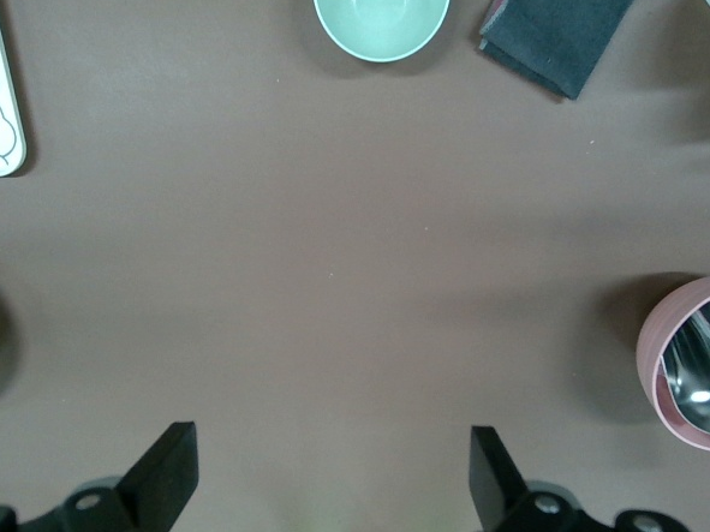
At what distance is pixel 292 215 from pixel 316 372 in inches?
7.66

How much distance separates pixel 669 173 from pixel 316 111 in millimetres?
383

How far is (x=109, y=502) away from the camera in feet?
0.35

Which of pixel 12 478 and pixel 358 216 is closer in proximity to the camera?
pixel 358 216

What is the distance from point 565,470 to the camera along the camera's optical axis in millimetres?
601

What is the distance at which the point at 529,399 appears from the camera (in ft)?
1.87

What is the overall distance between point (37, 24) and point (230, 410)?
1.514 feet

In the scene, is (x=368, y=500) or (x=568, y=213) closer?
(x=568, y=213)

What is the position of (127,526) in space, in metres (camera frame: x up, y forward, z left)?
(-0.057, 0.102, 0.050)

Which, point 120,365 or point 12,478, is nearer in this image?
point 120,365

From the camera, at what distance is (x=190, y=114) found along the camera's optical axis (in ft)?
1.58

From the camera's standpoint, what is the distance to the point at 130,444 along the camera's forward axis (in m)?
0.60

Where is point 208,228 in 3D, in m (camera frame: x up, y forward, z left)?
(0.041, 0.517, 0.161)

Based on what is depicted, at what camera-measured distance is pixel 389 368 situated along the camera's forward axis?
0.56 m

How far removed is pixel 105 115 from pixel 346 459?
49.1 cm

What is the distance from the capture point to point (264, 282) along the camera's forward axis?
0.53 m

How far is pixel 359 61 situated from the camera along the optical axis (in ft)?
1.52

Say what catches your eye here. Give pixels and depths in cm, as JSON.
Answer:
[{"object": "pink cup", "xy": [658, 347], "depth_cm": 45.0}]
